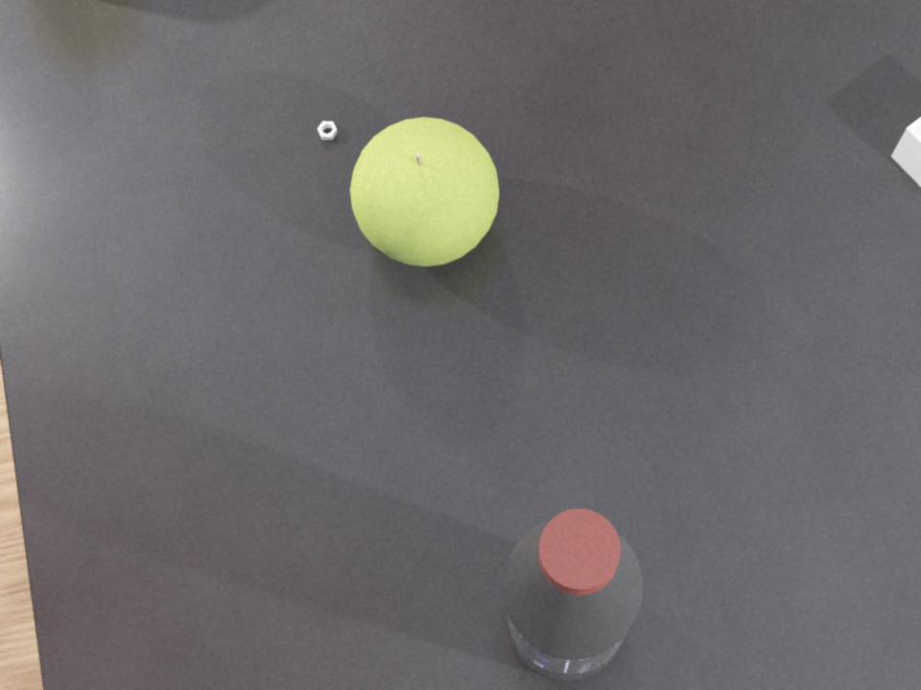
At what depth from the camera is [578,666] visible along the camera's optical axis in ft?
2.156

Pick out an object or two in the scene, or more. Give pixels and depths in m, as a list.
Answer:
- nut (324, 126): 0.836 m

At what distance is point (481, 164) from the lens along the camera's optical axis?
75.8 cm

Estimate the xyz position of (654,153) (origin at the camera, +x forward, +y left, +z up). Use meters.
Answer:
(0.822, -0.113, 0.111)

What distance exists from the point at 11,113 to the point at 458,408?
0.328 meters

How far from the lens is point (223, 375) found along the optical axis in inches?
31.28

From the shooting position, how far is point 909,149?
0.792 m

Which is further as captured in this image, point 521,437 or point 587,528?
point 521,437

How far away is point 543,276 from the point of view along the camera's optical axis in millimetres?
803

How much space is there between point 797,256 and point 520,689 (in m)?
0.286

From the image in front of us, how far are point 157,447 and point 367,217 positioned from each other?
6.84 inches

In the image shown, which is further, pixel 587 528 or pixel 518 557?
pixel 518 557

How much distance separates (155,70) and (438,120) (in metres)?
0.198

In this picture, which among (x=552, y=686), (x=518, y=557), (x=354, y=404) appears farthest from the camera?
(x=354, y=404)

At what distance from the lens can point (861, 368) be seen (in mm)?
777

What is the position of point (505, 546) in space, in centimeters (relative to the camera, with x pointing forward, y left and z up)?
(75.7, -2.4, -10.8)

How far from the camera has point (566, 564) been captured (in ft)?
1.713

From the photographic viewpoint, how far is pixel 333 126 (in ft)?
2.731
